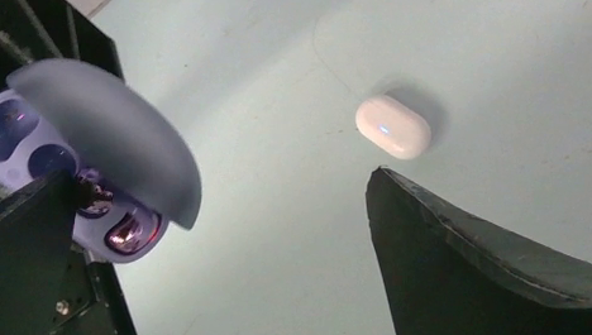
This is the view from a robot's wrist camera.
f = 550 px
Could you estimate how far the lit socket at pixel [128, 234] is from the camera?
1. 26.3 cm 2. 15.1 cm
2
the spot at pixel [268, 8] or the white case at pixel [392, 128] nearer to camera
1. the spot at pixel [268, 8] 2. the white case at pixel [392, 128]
2
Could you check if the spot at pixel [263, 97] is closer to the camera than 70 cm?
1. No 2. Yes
2
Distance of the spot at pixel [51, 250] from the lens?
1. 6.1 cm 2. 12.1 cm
2
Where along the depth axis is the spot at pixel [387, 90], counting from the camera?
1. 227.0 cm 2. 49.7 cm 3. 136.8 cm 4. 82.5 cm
2
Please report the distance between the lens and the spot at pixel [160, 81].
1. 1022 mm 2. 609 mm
2
